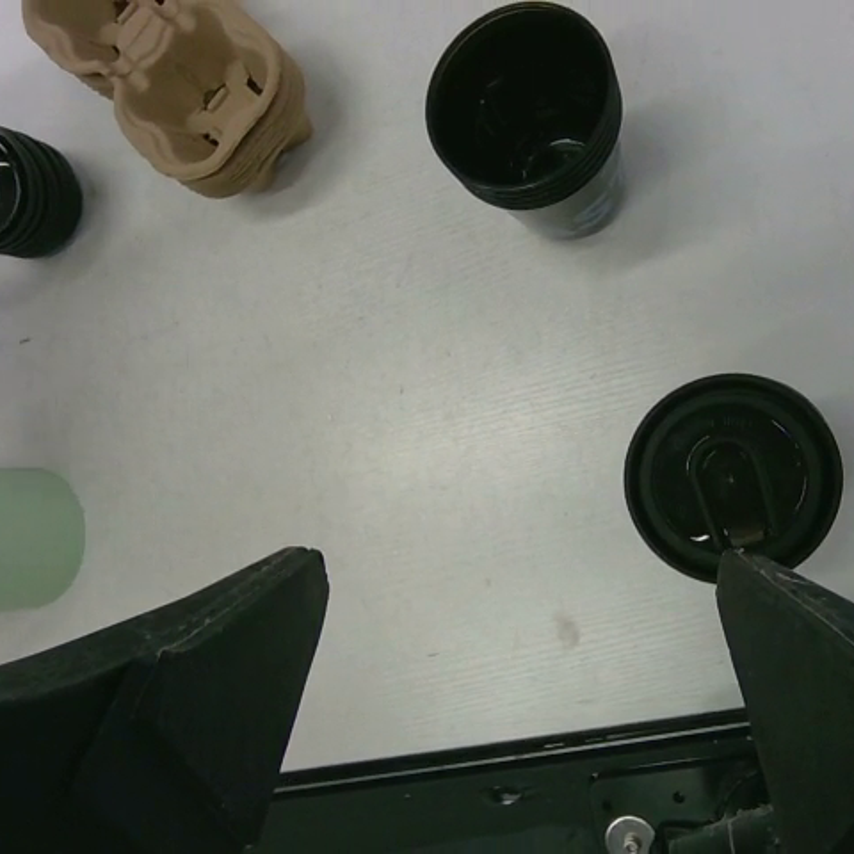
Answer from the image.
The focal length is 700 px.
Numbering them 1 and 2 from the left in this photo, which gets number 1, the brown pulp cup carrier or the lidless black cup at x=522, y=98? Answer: The brown pulp cup carrier
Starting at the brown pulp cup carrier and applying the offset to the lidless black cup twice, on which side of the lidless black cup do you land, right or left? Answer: Right
